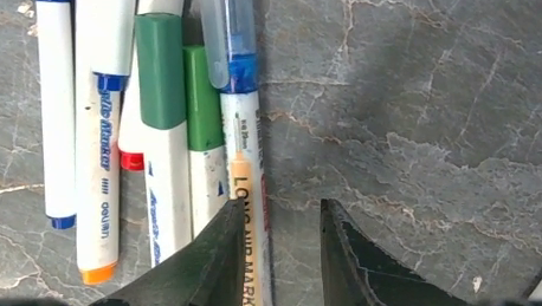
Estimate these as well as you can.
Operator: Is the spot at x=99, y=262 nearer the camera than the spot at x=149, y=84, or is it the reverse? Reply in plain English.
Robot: Depth-wise, of the spot at x=99, y=262 and the spot at x=149, y=84, the nearer is the spot at x=149, y=84.
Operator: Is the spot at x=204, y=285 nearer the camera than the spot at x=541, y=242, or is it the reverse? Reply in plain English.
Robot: Depth-wise, of the spot at x=204, y=285 and the spot at x=541, y=242, the nearer is the spot at x=204, y=285.
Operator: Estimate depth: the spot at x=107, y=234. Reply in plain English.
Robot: The distance between the camera and the spot at x=107, y=234 comes out to 16.5 cm.
